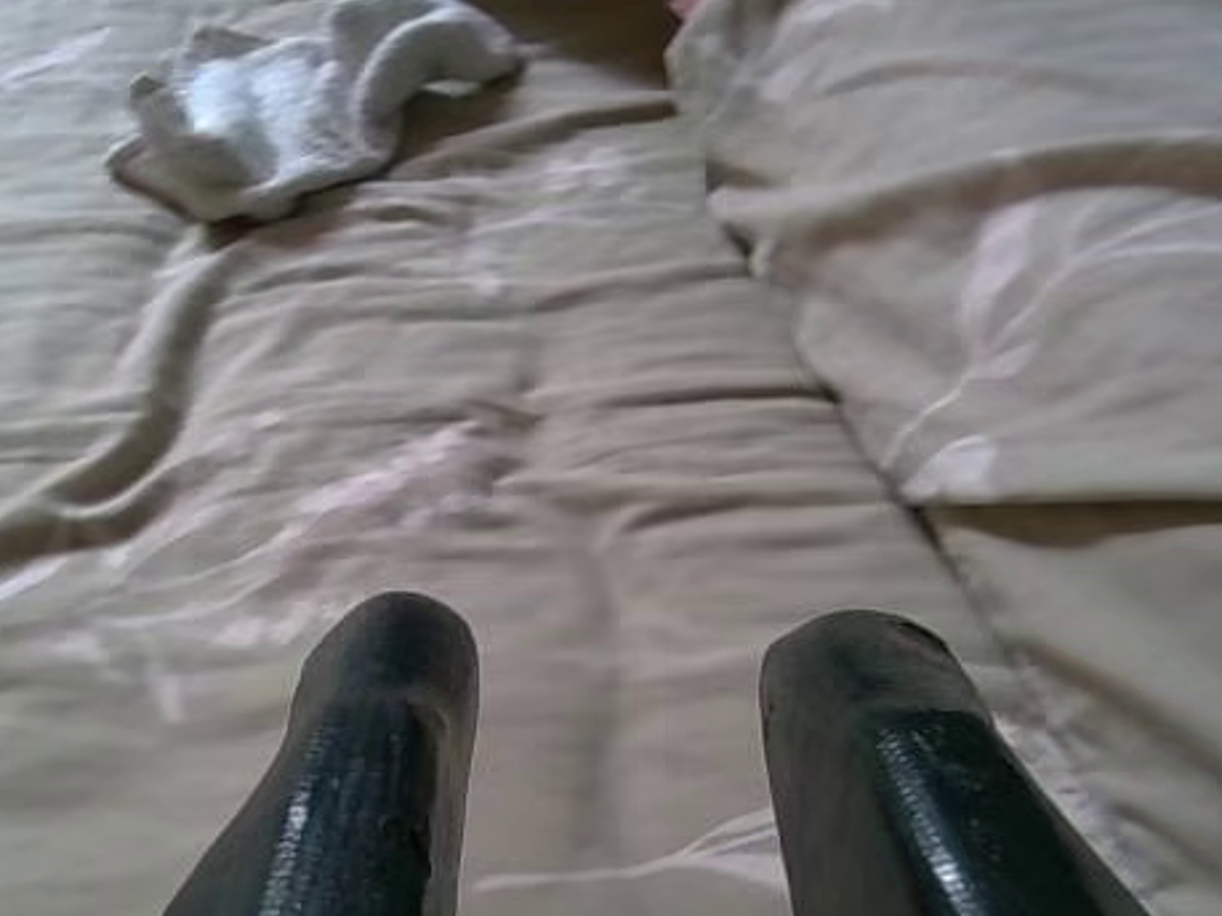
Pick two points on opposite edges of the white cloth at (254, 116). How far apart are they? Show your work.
Actual span ≈ 21.8 cm
Edges: (115, 178), (486, 14)
Apparent span = √((486 − 115)² + (178 − 14)²) = 406 px
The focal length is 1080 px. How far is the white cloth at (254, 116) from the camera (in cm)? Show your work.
Depth = focal length × actual span ÷ apparent span = 1080 × 21.8 ÷ 406 = 58.0 cm
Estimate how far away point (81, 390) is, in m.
0.426
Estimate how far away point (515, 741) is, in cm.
31.5
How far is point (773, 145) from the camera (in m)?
0.444
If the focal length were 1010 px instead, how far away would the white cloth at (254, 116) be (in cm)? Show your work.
Depth = focal length × actual span ÷ apparent span = 1010 × 21.8 ÷ 406 = 54.2 cm
